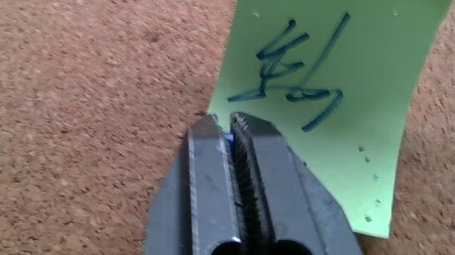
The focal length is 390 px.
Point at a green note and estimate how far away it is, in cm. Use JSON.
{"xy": [338, 17], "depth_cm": 10.3}
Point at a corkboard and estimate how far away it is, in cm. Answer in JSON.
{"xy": [45, 35], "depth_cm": 13.9}
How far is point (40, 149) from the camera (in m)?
0.111
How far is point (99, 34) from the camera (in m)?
0.137
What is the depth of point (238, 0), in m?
0.110
